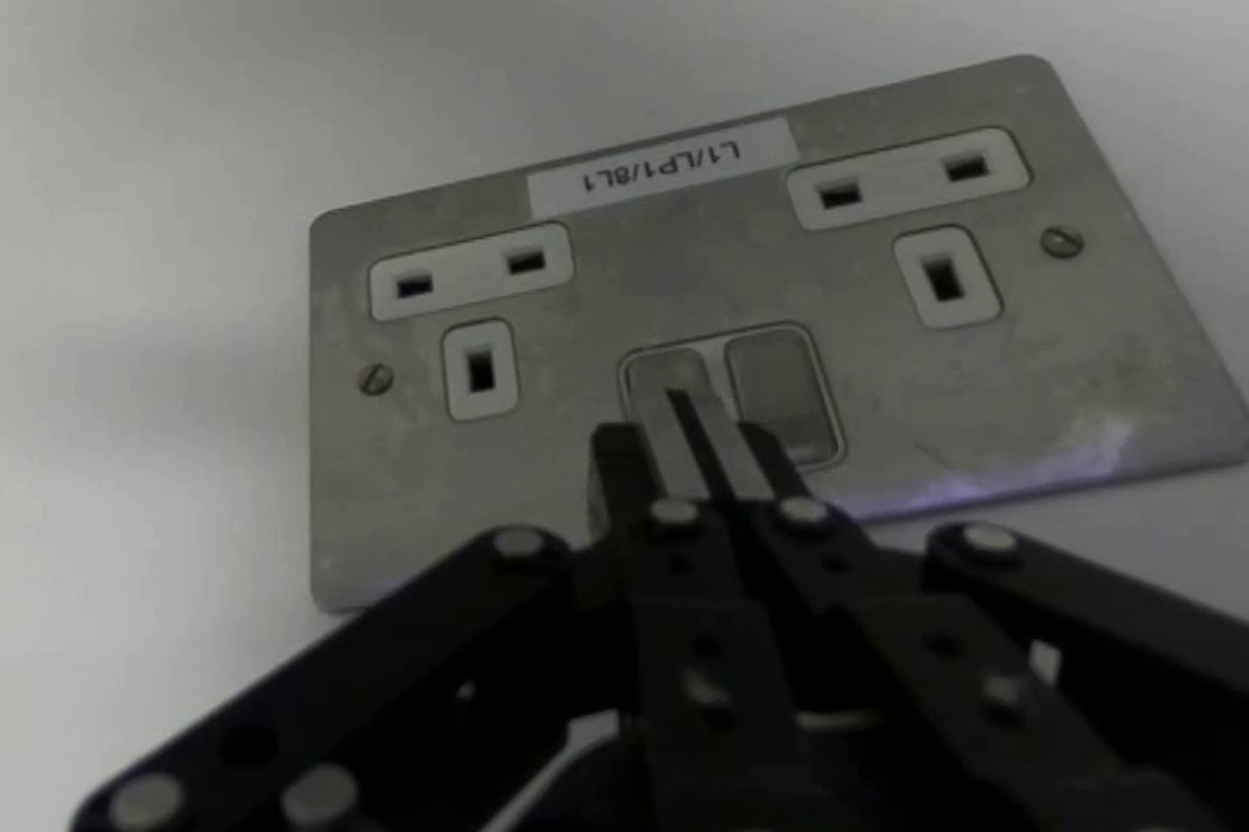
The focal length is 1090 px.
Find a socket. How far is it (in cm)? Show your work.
Pixel: (717, 279)
Opposite edges: (309, 396), (1162, 255)
Size in the image = sqrt((1162 - 309)**2 + (396 - 255)**2) = 865 px
Physical size ~ 14.6 cm
Depth = focal length * physical size / size in the image = 1090 * 14.6 / 865 = 18.4 cm
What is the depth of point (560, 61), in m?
0.234
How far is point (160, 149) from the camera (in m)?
0.249
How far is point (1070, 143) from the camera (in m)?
0.191
